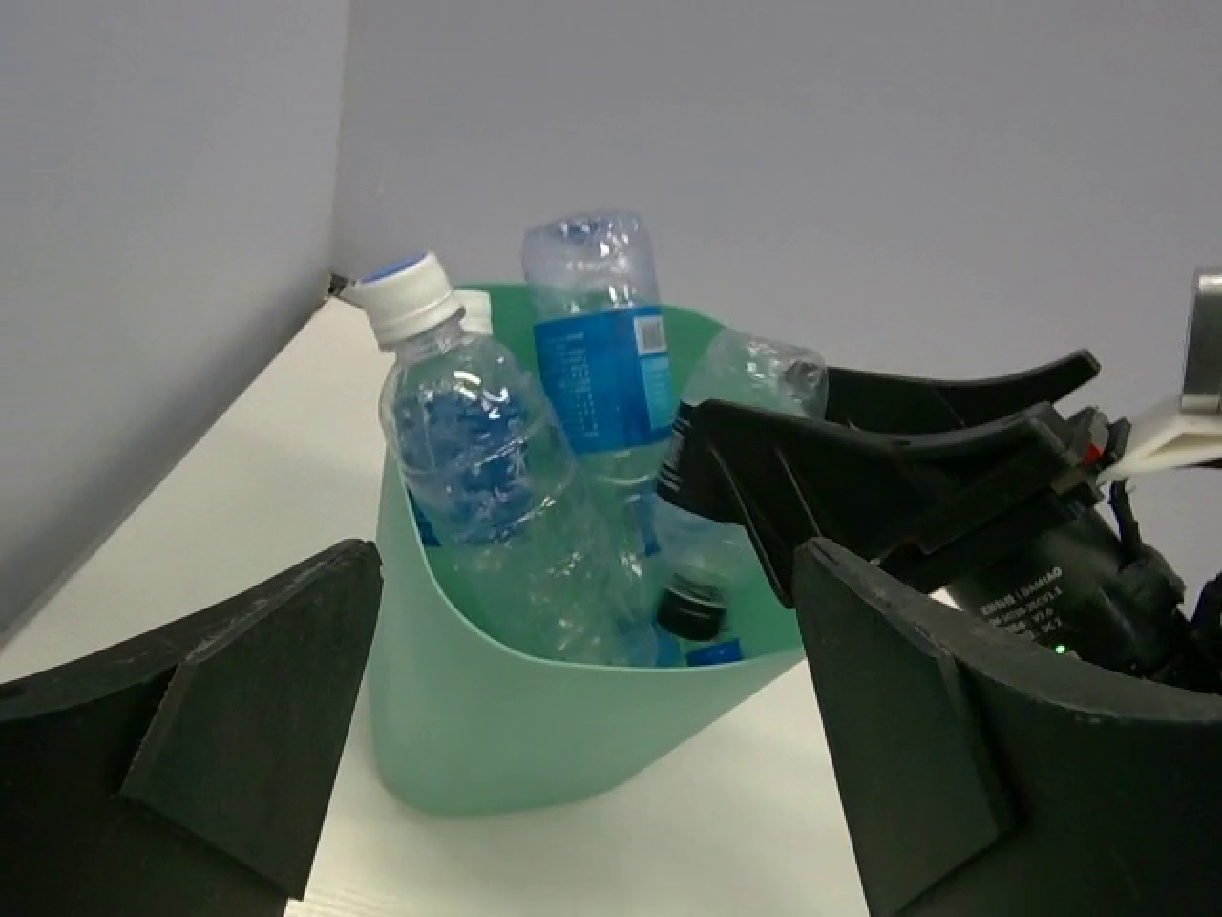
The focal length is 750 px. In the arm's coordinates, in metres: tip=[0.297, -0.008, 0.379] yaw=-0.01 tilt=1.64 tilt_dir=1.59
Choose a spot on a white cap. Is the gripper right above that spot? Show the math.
White cap: pixel (405, 297)
Where the gripper would land: below the picture
Gap right in the picture ≈ -0.052 m
Gap up in the picture ≈ 0.119 m
Picture right, in the arm's axes = (cos(yaw), sin(yaw)) = (cos(-0.01), sin(-0.01)) = (1.000, -0.010)
Picture up, in the arm's axes = (-sin(yaw), cos(yaw)) = (0.010, 1.000)
Move = gap right × picture right + gap up × picture up = -0.052 × (1.000, -0.010) + 0.119 × (0.010, 1.000) = (-0.051, 0.120) m
New position = tip + move = (0.297, -0.008) + (-0.051, 0.120) = (0.246, 0.112) m
Length of the move = √((-0.051)² + 0.120²) = 0.130 m
Lined up (within 0.02 m)? 0.130 ≥ 0.02, so no
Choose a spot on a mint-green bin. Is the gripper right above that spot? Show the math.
Mint-green bin: pixel (485, 726)
Where the gripper would land: below the picture
Gap right in the picture ≈ 0.019 m
Gap up in the picture ≈ 0.054 m
Picture right, in the arm's axes = (cos(yaw), sin(yaw)) = (cos(-0.01), sin(-0.01)) = (1.000, -0.010)
Picture up, in the arm's axes = (-sin(yaw), cos(yaw)) = (0.010, 1.000)
Move = gap right × picture right + gap up × picture up = 0.019 × (1.000, -0.010) + 0.054 × (0.010, 1.000) = (0.020, 0.054) m
New position = tip + move = (0.297, -0.008) + (0.020, 0.054) = (0.317, 0.046) m
Length of the move = √(0.020² + 0.054²) = 0.058 m
Lined up (within 0.02 m)? 0.058 ≥ 0.02, so no
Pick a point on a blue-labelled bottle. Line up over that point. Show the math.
Blue-labelled bottle: pixel (489, 469)
Where the gripper would land: below the picture
Gap right in the picture ≈ -0.009 m
Gap up in the picture ≈ 0.112 m
Picture right, in the arm's axes = (cos(yaw), sin(yaw)) = (cos(-0.01), sin(-0.01)) = (1.000, -0.010)
Picture up, in the arm's axes = (-sin(yaw), cos(yaw)) = (0.010, 1.000)
Move = gap right × picture right + gap up × picture up = -0.009 × (1.000, -0.010) + 0.112 × (0.010, 1.000) = (-0.008, 0.112) m
New position = tip + move = (0.297, -0.008) + (-0.008, 0.112) = (0.289, 0.104) m
Length of the move = √((-0.008)² + 0.112²) = 0.112 m
Lined up to begin with (within 0.02 m)? 0.112 ≥ 0.02, so no
